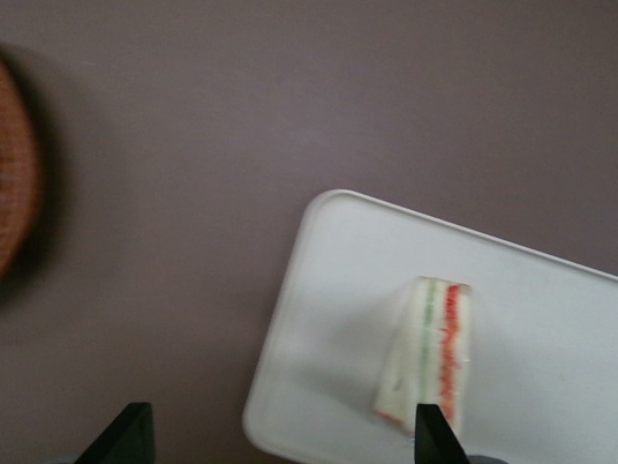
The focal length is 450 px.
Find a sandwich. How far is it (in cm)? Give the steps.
Position in the image: (428, 352)
Edges: (388, 351), (468, 361)
Size in pixels = √((468 - 388)² + (361 - 351)²) = 81 px
Physical size ≈ 7.6 cm
Distance = focal length × physical size / size in pixels = 450 × 7.6 / 81 = 42.2 cm
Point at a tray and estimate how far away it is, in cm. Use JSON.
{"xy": [578, 368], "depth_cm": 41.9}
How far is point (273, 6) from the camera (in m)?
0.404
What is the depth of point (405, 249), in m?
0.418
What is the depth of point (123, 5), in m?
0.412
